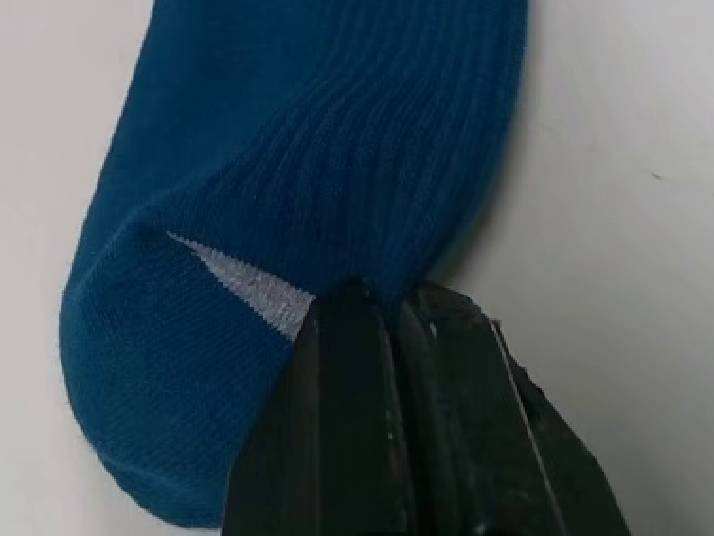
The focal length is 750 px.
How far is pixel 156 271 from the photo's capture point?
0.104 m

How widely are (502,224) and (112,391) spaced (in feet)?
0.194

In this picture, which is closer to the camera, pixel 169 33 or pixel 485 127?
pixel 485 127

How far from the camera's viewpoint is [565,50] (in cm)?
10.4

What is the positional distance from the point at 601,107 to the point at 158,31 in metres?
0.081

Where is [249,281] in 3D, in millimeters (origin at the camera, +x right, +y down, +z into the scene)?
(-15, 2, 100)

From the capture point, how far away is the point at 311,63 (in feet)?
0.376

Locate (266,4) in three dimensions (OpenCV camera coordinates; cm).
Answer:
(-1.6, -4.6, 12.7)

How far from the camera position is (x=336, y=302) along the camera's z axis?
8.4 centimetres

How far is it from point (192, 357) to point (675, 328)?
0.061 m

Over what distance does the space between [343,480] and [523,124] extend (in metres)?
0.060

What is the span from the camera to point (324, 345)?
76 mm

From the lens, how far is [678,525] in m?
0.085

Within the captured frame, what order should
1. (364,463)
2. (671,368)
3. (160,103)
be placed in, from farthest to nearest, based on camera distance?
(160,103)
(671,368)
(364,463)

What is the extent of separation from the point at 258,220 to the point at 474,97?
0.034 meters

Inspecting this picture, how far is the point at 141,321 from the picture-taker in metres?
0.104

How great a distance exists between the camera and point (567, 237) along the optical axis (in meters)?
0.099

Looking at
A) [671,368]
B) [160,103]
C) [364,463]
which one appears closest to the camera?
[364,463]

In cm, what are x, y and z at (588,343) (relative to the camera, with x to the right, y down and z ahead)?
(2.9, 0.9, 9.5)

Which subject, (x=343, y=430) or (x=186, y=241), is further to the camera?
(x=186, y=241)

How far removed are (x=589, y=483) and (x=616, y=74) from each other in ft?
0.192

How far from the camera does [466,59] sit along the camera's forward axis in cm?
10.3

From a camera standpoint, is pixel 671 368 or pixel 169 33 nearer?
pixel 671 368
